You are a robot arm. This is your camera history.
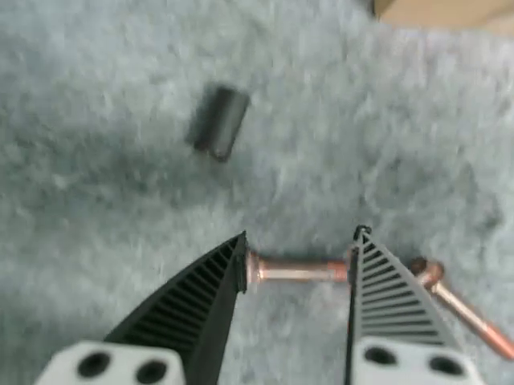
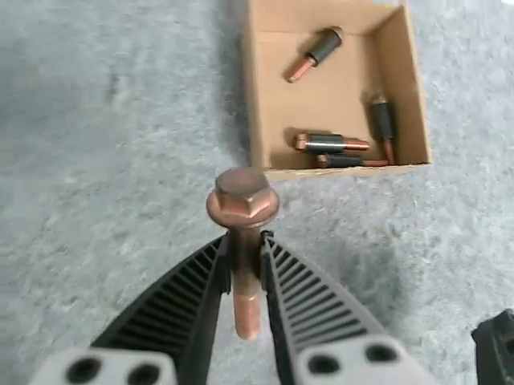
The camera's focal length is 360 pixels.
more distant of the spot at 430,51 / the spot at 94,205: The spot at 430,51.
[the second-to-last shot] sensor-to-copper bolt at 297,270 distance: 175 millimetres.
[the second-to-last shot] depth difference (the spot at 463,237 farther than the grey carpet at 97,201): 27 millimetres.
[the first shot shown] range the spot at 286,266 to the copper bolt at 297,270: 6 millimetres.
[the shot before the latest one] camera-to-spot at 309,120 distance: 189 millimetres.
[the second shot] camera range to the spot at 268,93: 345 millimetres.
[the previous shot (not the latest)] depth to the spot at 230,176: 179 millimetres.
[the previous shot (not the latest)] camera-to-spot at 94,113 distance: 172 millimetres.
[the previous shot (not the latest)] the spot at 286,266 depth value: 175 millimetres.
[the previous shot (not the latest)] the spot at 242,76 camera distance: 186 millimetres.
